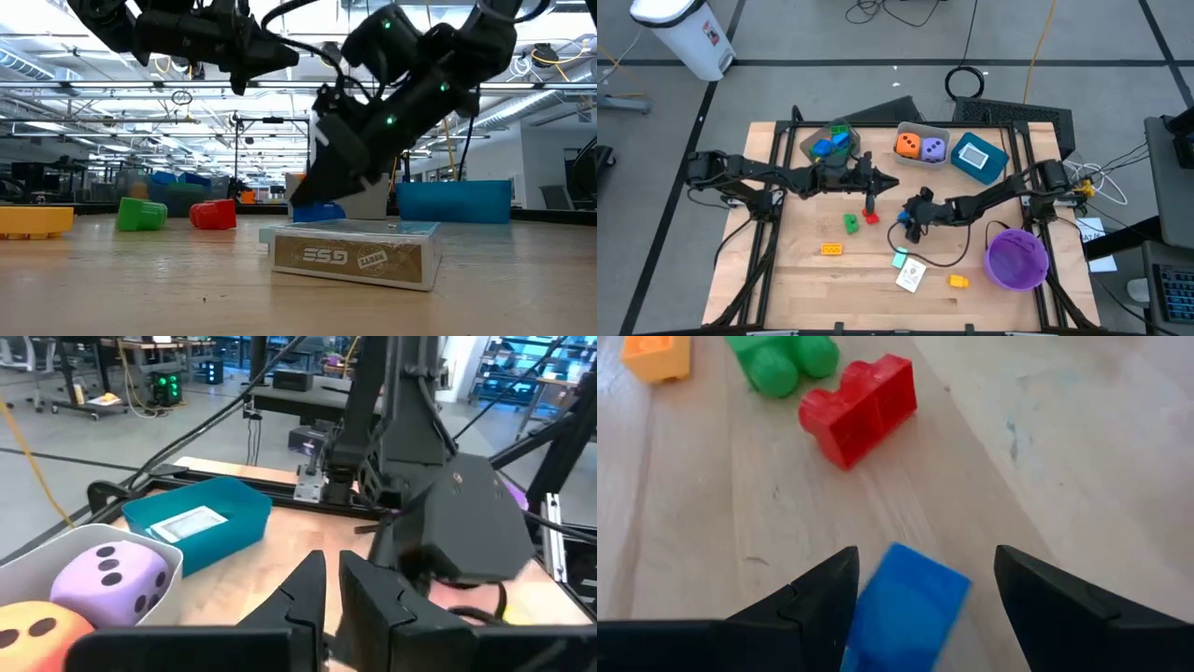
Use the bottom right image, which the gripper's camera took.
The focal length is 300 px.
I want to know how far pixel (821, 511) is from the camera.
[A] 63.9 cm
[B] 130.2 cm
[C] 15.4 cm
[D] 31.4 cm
C
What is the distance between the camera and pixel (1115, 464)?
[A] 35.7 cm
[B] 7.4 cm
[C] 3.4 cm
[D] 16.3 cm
D
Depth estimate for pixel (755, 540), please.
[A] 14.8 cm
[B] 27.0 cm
A
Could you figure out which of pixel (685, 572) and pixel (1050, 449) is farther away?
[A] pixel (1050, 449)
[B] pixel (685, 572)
A
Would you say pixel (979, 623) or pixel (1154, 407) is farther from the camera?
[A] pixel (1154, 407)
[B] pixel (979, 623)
A
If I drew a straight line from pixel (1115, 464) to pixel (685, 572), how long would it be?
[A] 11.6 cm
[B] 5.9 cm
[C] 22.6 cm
C
